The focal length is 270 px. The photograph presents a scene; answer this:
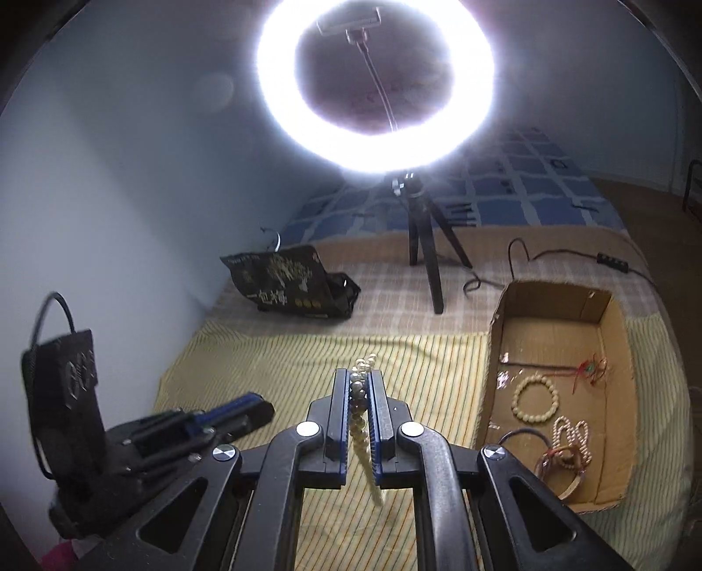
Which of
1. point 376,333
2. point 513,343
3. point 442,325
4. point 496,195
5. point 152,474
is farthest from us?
point 496,195

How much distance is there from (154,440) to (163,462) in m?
0.047

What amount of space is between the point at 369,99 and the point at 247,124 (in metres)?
0.663

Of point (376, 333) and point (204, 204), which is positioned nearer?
point (376, 333)

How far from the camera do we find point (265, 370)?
1.415ft

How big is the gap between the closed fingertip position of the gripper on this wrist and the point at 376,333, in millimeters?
280

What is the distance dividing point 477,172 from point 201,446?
89.6cm

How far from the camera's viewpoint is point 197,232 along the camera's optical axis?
0.588 m

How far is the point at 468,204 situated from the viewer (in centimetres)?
59.3

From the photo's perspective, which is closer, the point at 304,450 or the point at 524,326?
the point at 304,450

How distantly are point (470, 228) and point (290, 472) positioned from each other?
554 millimetres

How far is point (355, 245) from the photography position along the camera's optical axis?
23.45 inches

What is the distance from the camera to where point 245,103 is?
2.125 feet

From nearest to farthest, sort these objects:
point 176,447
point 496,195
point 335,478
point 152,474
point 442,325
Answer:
point 335,478
point 152,474
point 176,447
point 442,325
point 496,195

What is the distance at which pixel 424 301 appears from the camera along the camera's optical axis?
0.421 m

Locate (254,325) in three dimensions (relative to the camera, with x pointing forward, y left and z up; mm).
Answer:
(526, 201, -40)

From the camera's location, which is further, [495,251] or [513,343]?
[495,251]

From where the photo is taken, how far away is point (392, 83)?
0.218m

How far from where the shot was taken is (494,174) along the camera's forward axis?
66.8 cm

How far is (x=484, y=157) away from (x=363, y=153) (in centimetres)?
74.2

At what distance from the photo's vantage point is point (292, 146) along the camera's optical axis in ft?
2.905

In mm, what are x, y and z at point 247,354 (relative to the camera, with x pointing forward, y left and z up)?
(468, 195, -91)

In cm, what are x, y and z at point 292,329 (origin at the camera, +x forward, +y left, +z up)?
(47.9, 10.9, -4.3)

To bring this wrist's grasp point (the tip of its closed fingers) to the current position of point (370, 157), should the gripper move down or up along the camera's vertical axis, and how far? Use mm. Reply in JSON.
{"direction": "up", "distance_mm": 218}

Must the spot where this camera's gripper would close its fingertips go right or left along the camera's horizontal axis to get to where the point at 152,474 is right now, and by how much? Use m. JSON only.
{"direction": "left", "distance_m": 0.105}

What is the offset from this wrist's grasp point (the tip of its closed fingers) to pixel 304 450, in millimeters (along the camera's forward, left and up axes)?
(-57, 16, -7)

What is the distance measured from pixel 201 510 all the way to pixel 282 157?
3.337ft
